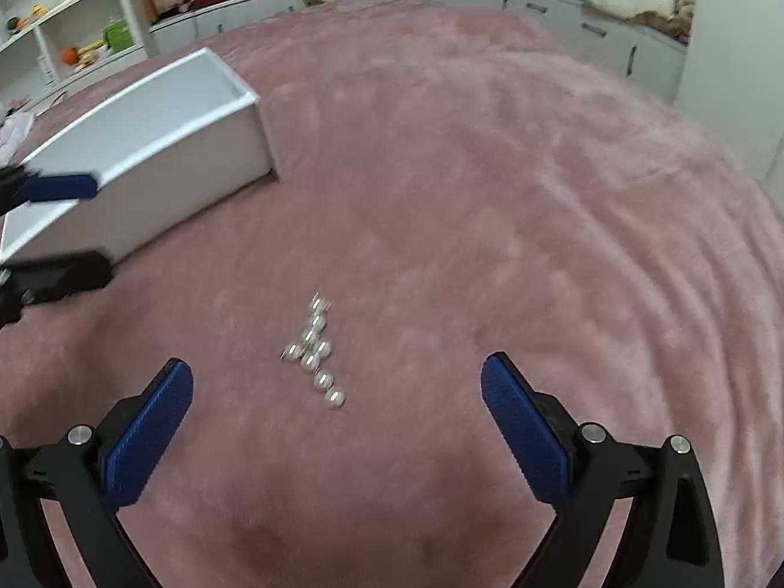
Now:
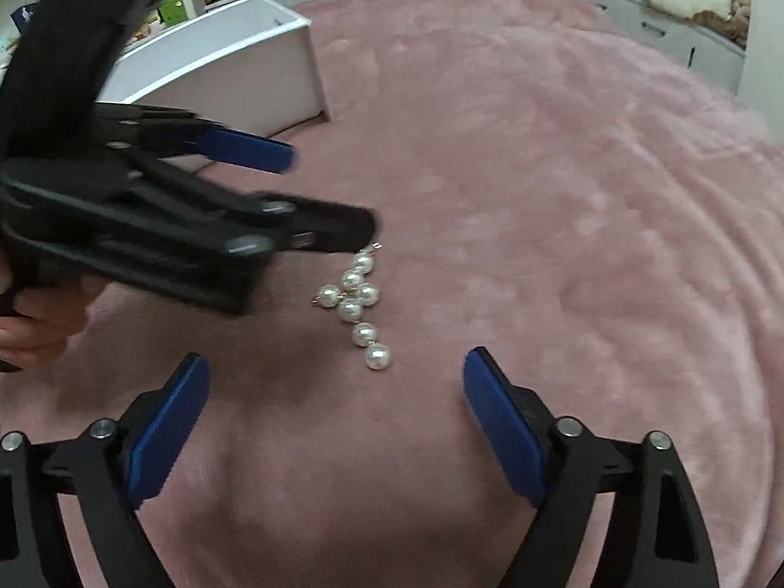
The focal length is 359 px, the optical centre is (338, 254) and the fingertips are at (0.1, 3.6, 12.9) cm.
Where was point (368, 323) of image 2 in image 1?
[325, 371]
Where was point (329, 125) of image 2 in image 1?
[279, 185]
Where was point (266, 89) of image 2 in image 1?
[220, 159]
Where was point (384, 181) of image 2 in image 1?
[331, 242]
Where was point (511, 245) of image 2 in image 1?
[437, 299]
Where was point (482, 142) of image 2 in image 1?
[415, 198]
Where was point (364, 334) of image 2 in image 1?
[323, 381]
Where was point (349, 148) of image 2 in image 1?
[298, 209]
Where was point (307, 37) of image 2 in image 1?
[255, 111]
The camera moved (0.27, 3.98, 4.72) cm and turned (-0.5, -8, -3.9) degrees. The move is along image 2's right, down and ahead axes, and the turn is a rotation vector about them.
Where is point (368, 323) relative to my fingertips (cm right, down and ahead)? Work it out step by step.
In image 1: (325, 371)
Lens distortion: too large to triangulate
Depth ≈ 17.1 cm
Right of the camera = (x − centre x) × depth ÷ focal length = (368 − 338) × 17.1 ÷ 359 = 1.4 cm
Down from the camera = (y − centre y) × depth ÷ focal length = (323 − 254) × 17.1 ÷ 359 = 3.3 cm
Offset = (right, down, depth) − fingertips = (1.4, 3.3, 17.1) − (0.1, 3.6, 12.9) = (1.3, -0.3, 4.2) cm
If I closed now, would that point be between the fingertips? no
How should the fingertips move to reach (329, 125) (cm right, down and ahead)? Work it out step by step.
In image 1: (279, 185)
Lens distortion: too large to triangulate
Depth ≈ 29.9 cm
Right of the camera ≈ -0.8 cm
Down from the camera ≈ -11.3 cm
Offset = (right, down, depth) − fingertips = (-0.8, -11.3, 29.9) − (0.1, 3.6, 12.9) = (-0.9, -14.9, 17.0) cm
If I closed now, would that point be between the fingertips? no
